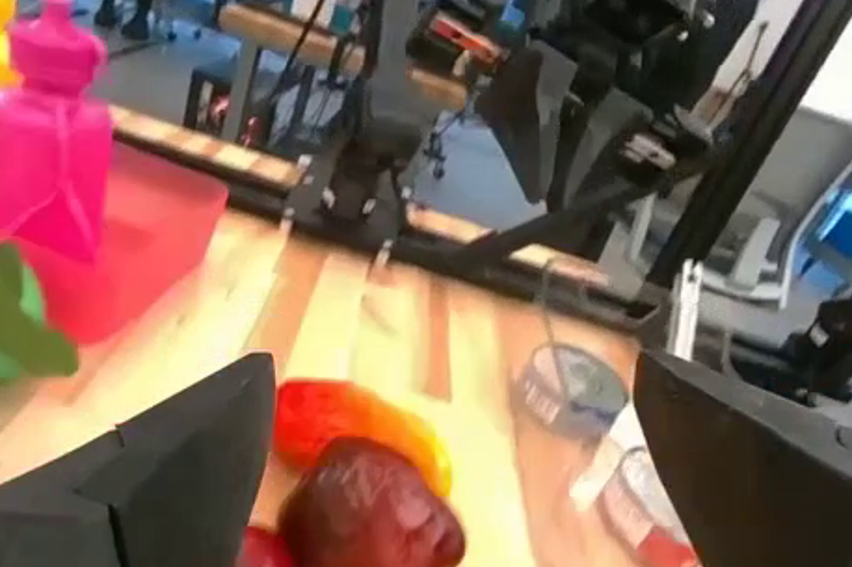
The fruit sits 7.7 inches from the gripper's fingertips.
